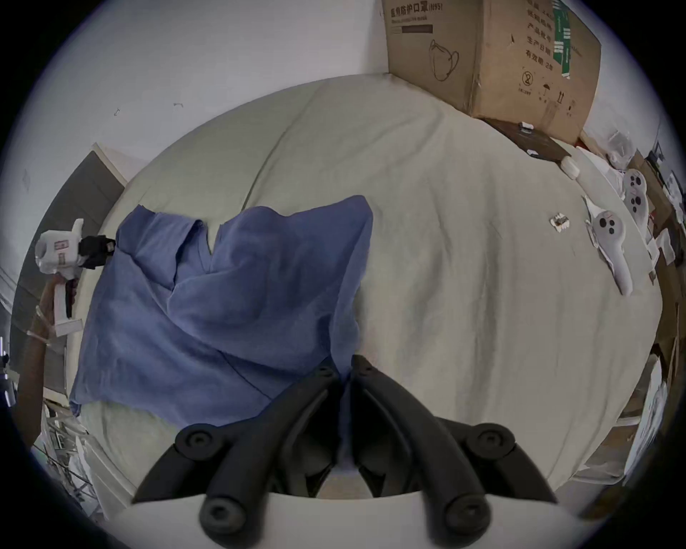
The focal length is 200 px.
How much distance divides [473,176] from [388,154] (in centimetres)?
11.0

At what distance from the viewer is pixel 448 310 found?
0.135 metres

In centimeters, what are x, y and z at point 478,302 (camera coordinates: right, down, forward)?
(10.5, 2.2, 13.3)

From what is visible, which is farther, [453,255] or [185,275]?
[185,275]

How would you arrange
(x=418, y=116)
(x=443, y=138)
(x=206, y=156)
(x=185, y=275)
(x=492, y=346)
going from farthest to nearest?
(x=206, y=156) > (x=418, y=116) > (x=443, y=138) > (x=185, y=275) > (x=492, y=346)

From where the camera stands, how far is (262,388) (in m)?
0.126

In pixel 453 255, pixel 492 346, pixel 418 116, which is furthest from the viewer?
pixel 418 116

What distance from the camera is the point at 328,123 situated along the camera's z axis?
298 millimetres

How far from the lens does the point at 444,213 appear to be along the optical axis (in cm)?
17.4

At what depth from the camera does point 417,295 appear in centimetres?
14.4

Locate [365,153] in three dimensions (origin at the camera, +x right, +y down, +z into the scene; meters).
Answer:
(0.029, -0.157, 0.233)

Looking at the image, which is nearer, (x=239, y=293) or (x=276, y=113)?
(x=239, y=293)

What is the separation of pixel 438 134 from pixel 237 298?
34.7 centimetres

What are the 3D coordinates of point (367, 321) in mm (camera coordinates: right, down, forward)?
(18, 33, 141)

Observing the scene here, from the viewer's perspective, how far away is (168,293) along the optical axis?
0.174m

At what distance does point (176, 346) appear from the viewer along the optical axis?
143mm

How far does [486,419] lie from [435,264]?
0.126 metres

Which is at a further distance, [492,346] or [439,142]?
[439,142]

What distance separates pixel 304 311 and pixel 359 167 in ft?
0.583

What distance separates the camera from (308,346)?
0.136m

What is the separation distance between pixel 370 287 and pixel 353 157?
17.8 cm

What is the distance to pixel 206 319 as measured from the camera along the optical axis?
5.45 inches

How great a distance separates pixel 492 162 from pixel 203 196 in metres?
0.432
